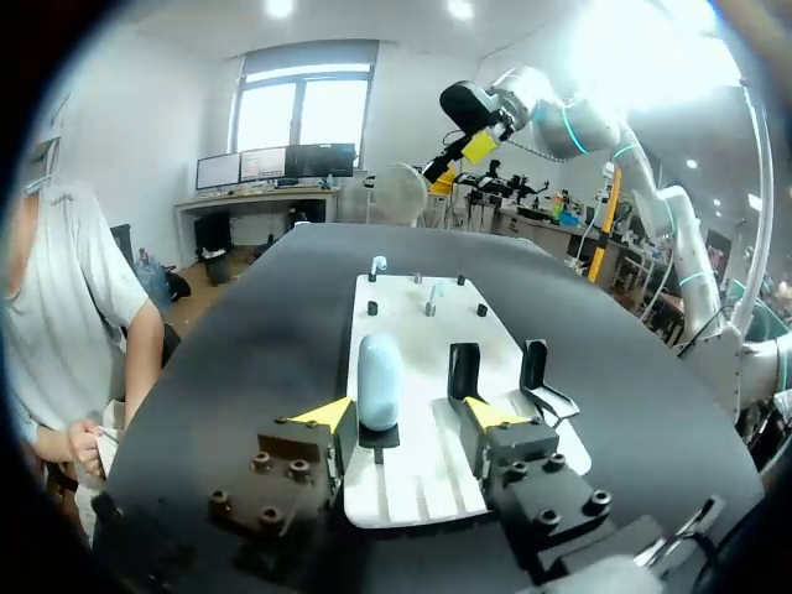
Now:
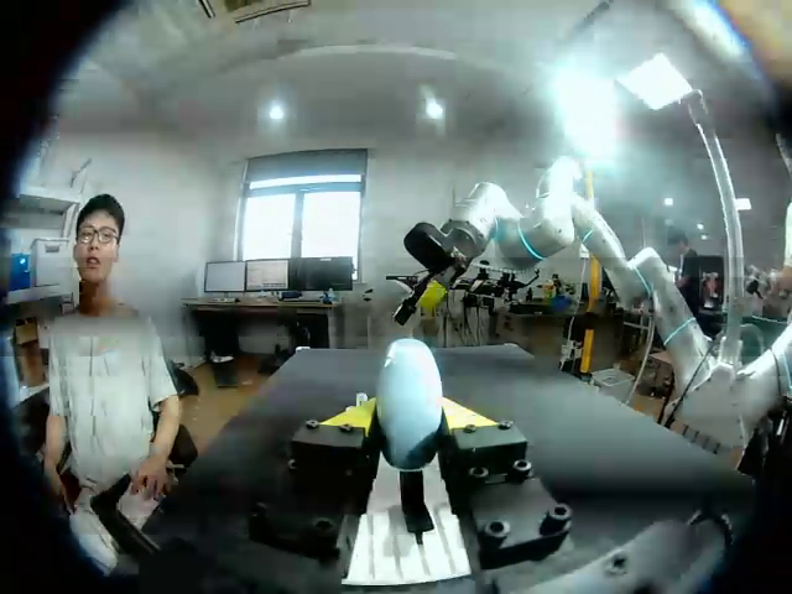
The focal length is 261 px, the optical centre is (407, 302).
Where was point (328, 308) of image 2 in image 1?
[326, 194]
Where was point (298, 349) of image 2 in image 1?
[295, 225]
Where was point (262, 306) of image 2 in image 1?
[257, 195]
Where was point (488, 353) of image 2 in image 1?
[503, 242]
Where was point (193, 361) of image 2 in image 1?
[185, 262]
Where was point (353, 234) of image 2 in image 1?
[357, 123]
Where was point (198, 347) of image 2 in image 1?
[189, 246]
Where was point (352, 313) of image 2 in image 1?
[351, 199]
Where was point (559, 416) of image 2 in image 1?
[587, 317]
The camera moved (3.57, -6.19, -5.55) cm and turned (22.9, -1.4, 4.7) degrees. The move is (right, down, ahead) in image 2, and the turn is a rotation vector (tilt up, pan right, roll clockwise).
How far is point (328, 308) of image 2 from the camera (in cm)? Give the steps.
In image 1: (326, 194)
Lens distortion: too large to triangulate
Estimated depth ≈ 203.8 cm
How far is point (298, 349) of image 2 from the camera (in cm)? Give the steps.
In image 1: (295, 225)
Lens distortion: too large to triangulate
Estimated depth ≈ 71.6 cm
